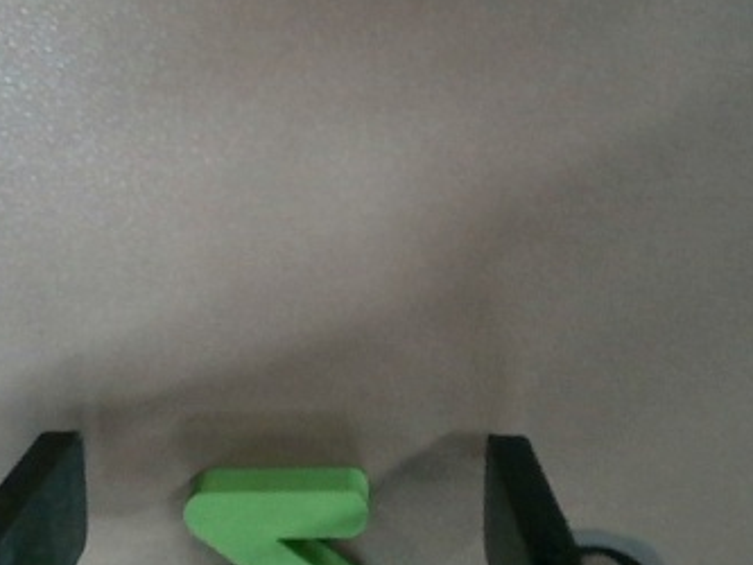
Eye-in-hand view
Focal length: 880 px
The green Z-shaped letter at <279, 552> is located 12mm from the end effector's fingertips.
